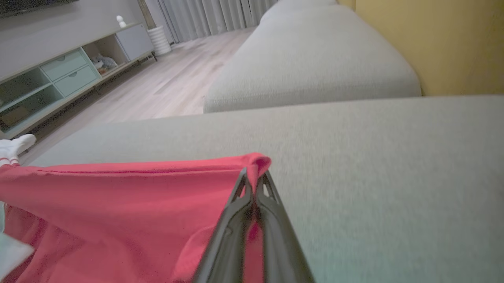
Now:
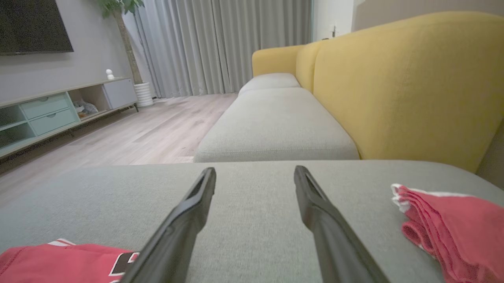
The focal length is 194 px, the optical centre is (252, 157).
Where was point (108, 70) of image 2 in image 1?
[118, 17]
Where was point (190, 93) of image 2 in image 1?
[208, 33]
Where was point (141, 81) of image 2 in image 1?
[154, 25]
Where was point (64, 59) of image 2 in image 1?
[72, 11]
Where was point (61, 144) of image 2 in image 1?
[90, 102]
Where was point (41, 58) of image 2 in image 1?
[49, 14]
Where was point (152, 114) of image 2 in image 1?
[171, 62]
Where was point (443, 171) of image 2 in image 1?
out of view
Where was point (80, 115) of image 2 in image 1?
[101, 71]
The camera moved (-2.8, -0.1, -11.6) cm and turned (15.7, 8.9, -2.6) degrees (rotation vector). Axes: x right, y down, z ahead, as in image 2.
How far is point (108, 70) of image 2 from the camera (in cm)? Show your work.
Match in image 1: (118, 17)
Lens distortion: too large to triangulate
Depth by eye ≈ 253.2 cm
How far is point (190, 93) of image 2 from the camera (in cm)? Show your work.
Match in image 1: (208, 33)
Lens distortion: small
With the camera's turn undone = (208, 33) rotated by (-15.7, -8.9, 2.6) degrees = (187, 92)
Parallax in x = 187 - 190 = -3 px, too small to triangulate
Depth by eye ≈ 374.3 cm
